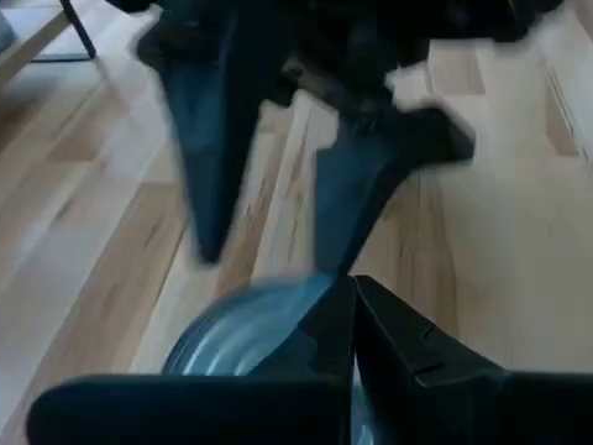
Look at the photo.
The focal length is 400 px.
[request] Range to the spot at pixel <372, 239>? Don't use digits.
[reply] two hundred five millimetres
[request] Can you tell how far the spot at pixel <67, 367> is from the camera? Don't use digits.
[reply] one hundred eighty-three millimetres
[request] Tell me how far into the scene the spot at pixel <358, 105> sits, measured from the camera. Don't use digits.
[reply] one hundred sixty-eight millimetres
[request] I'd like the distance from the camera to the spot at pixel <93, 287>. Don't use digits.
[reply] two hundred ten millimetres
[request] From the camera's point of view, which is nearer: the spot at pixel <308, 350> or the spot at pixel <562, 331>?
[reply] the spot at pixel <308, 350>
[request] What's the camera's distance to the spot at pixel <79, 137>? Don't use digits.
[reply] three hundred millimetres
